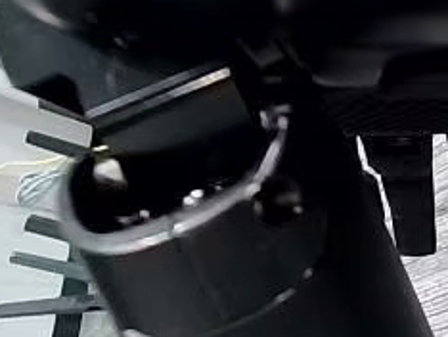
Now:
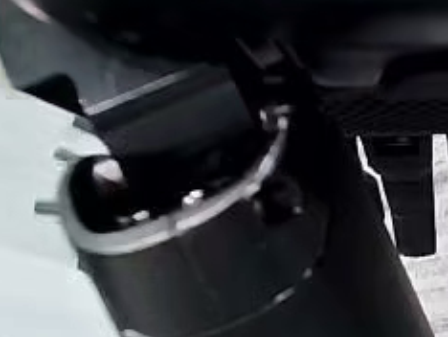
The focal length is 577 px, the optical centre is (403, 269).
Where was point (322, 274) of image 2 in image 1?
on the gripper
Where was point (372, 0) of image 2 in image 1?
on the gripper
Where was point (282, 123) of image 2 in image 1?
on the gripper
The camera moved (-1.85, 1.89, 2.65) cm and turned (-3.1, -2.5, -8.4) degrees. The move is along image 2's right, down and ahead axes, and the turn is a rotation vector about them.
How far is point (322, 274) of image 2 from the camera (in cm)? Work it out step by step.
Match in image 1: it moves with the camera, so can't triangulate
Depth ≈ 6.2 cm
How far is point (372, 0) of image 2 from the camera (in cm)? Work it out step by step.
Match in image 1: it moves with the camera, so can't triangulate
Depth ≈ 4.8 cm
